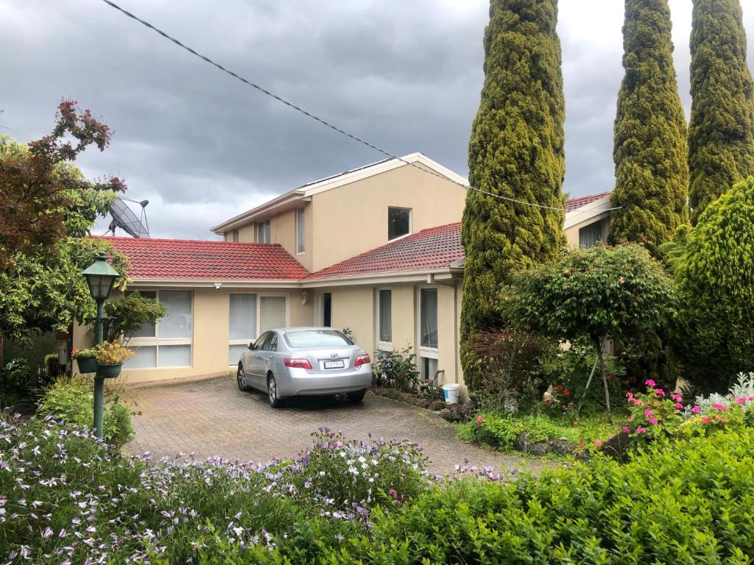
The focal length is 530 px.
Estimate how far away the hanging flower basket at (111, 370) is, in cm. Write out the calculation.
Edges: (96, 371), (121, 371)
Physical size ≈ 30.1 cm
Size in pixels = 121 - 96 = 25 px
Distance = focal length · physical size / size in pixels = 530 · 30.1 / 25 = 638.1 cm
